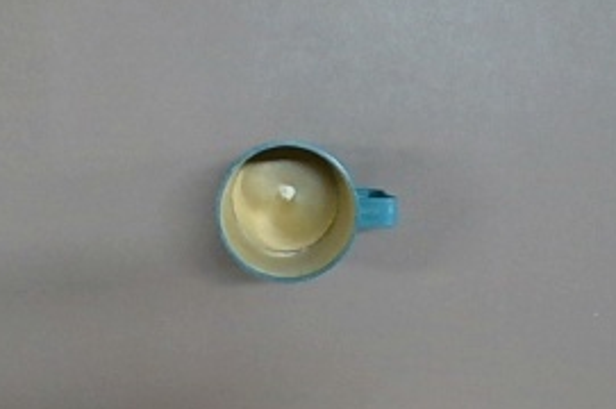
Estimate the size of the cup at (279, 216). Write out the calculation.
Actual size ≈ 9.4 cm
Edge pixels: (227, 253), (347, 170)
Apparent size = √((347 − 227)² + (253 − 170)²) = 146 px
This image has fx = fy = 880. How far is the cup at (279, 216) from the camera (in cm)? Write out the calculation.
Depth = focal length × actual size / apparent size = 880 × 9.4 / 146 = 56.7 cm
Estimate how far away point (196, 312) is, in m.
0.616
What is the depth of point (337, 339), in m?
0.619
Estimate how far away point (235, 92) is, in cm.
58.4
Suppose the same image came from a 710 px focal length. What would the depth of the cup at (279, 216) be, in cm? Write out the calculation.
Depth = focal length × actual size / apparent size = 710 × 9.4 / 146 = 45.7 cm
